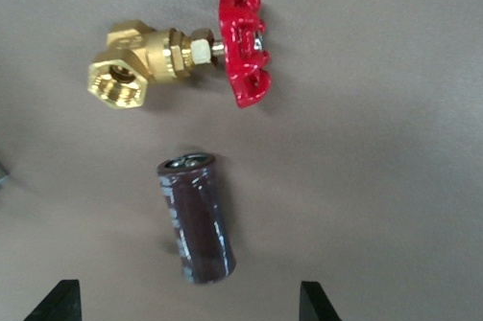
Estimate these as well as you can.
Comparing the red handle with the dark cylindrical capacitor, the object at greater depth is the dark cylindrical capacitor.
The longest visible dimension of the dark cylindrical capacitor is 66 mm.
Measured across, the dark cylindrical capacitor comes to 25 mm.
Taking depth into account, the dark cylindrical capacitor near column 187, row 176 and the red handle near column 241, row 23 are 74 mm apart.
